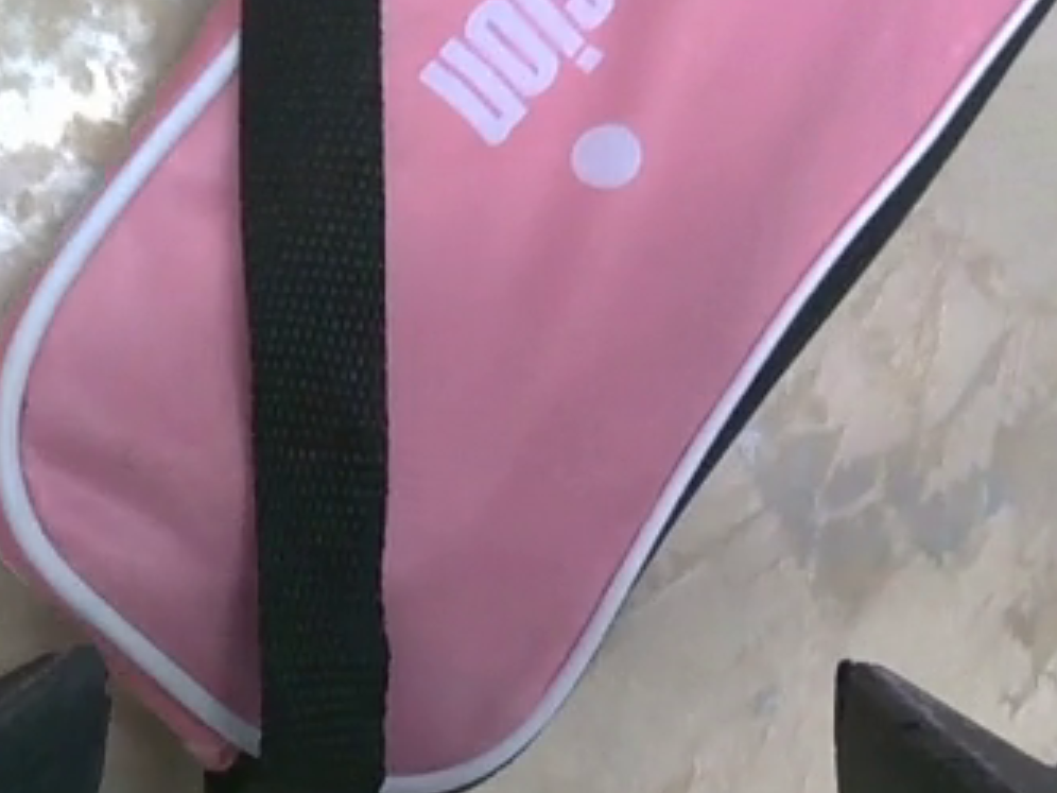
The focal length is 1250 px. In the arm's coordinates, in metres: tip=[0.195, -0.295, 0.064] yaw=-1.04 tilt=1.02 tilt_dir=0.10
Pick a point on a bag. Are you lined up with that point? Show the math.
Bag: pixel (622, 11)
Going straight down, the gripper lands at: (407, 675)
Offset right in the image ~ 0.037 m
Offset up in the image ~ 0.097 m
Image right, in the arm's axes = (cos(yaw), sin(yaw)) = (cos(-1.04), sin(-1.04)) = (0.506, -0.862)
Image up, in the arm's axes = (-sin(yaw), cos(yaw)) = (0.862, 0.506)
Move = offset right * image right + offset up * image up = 0.037 * (0.506, -0.862) + 0.097 * (0.862, 0.506) = (0.102, 0.017) m
New position = tip + move = (0.195, -0.295) + (0.102, 0.017) = (0.297, -0.278) m
Length of the move = sqrt(0.102**2 + 0.017**2) = 0.103 m
Lined up (within 0.02 m)? 0.103 >= 0.02, so no
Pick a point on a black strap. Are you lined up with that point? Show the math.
Black strap: pixel (310, 103)
Going straight down, the gripper lands at: (407, 675)
Offset right in the image ~ -0.011 m
Offset up in the image ~ 0.074 m
Image right, in the arm's axes = (cos(yaw), sin(yaw)) = (cos(-1.04), sin(-1.04)) = (0.506, -0.862)
Image up, in the arm's axes = (-sin(yaw), cos(yaw)) = (0.862, 0.506)
Move = offset right * image right + offset up * image up = -0.011 * (0.506, -0.862) + 0.074 * (0.862, 0.506) = (0.058, 0.047) m
New position = tip + move = (0.195, -0.295) + (0.058, 0.047) = (0.253, -0.248) m
Length of the move = sqrt(0.058**2 + 0.047**2) = 0.075 m
Lined up (within 0.02 m)? 0.075 >= 0.02, so no
